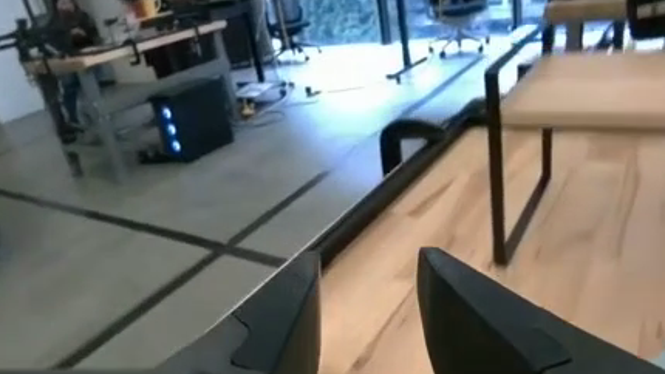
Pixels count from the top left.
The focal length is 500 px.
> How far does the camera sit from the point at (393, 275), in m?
Around 0.474 m.
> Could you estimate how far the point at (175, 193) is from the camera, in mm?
Around 2876 mm.
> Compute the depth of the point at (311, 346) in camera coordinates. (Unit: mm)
Around 86 mm.
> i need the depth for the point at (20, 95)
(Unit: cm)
Around 488.5 cm.
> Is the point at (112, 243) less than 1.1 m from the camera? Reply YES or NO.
NO.
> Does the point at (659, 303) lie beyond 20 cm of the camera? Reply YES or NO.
YES.
